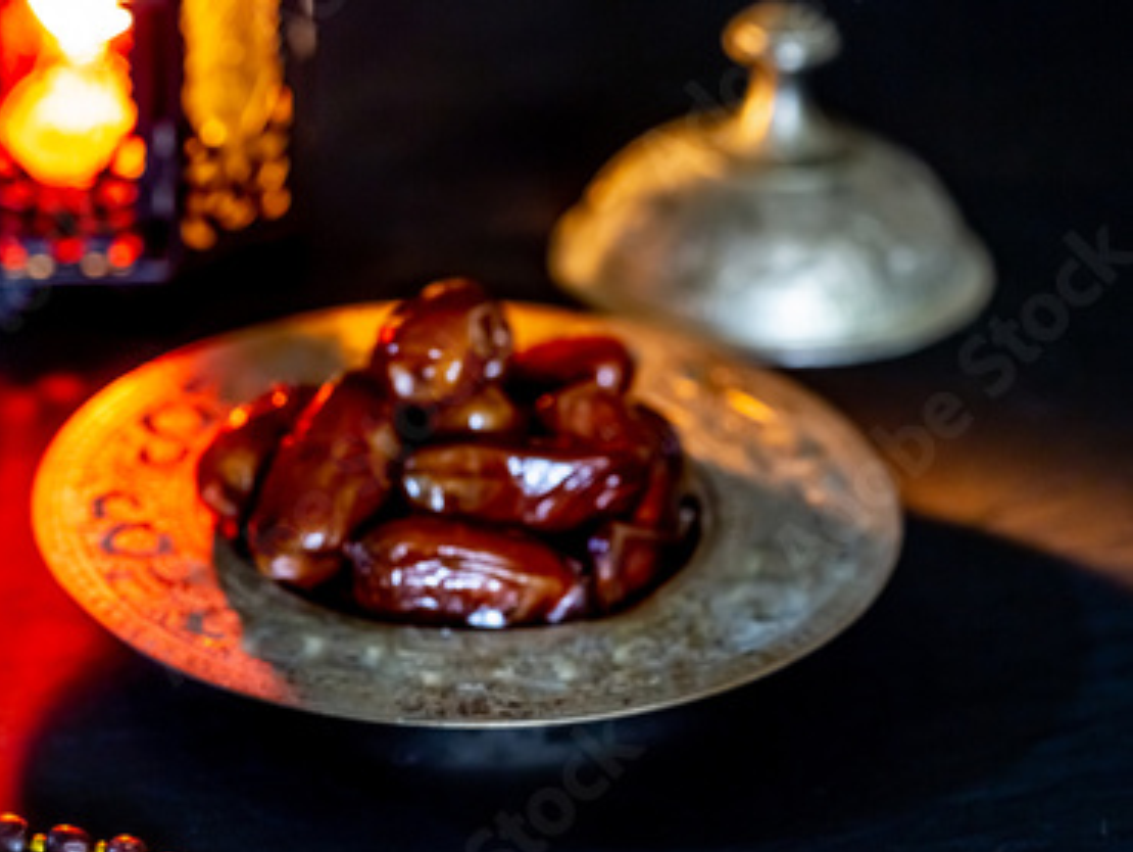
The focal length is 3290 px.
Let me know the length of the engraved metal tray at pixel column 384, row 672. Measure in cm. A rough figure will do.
Looks like 14 centimetres.
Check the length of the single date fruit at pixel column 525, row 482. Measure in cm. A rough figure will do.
It's 4 centimetres long.
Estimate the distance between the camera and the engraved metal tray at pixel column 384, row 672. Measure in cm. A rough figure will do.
52 centimetres or so.
